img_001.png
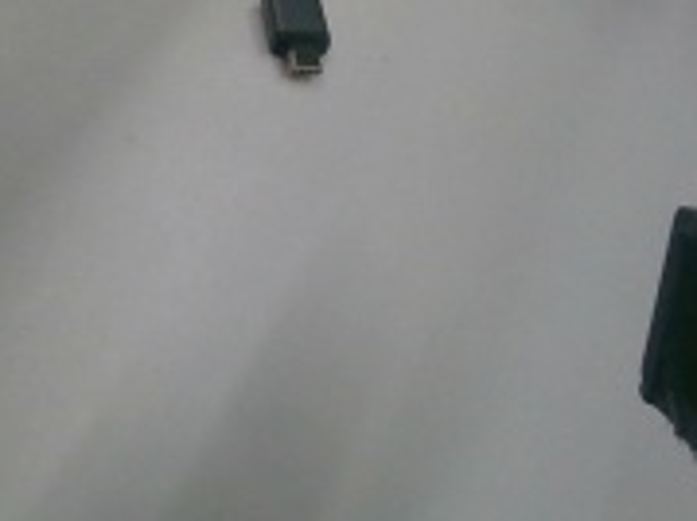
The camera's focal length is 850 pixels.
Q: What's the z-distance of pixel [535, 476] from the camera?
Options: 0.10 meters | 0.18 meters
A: 0.18 meters
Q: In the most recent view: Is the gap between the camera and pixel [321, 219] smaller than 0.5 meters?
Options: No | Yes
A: Yes
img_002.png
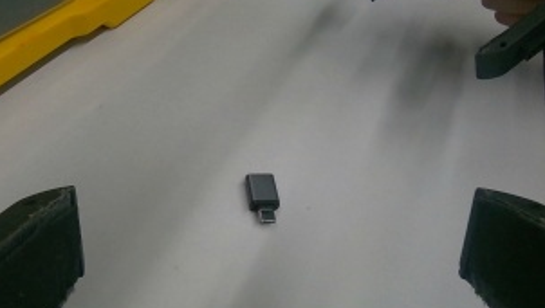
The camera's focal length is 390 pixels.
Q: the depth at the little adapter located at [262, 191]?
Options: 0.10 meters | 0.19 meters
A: 0.19 meters
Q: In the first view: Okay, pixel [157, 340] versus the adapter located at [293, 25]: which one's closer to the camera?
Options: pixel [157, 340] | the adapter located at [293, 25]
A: pixel [157, 340]
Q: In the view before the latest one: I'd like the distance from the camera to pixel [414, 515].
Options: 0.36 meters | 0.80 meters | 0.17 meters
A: 0.17 meters
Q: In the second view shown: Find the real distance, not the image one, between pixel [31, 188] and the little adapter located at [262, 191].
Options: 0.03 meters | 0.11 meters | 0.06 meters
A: 0.11 meters
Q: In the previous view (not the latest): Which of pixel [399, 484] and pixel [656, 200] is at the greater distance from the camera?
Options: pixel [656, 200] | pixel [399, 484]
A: pixel [656, 200]
